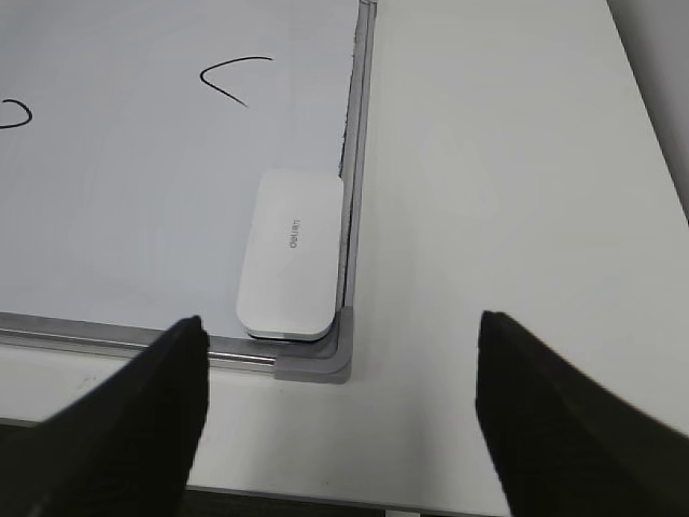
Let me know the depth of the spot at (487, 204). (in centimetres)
42.3 cm.

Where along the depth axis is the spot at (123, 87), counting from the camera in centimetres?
45.5 cm.

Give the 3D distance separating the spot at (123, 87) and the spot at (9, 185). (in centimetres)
12.6 cm.

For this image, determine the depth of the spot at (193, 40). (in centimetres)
49.8 cm.

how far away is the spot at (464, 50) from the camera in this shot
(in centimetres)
53.4 cm.

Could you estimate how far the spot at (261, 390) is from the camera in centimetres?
32.4 cm.

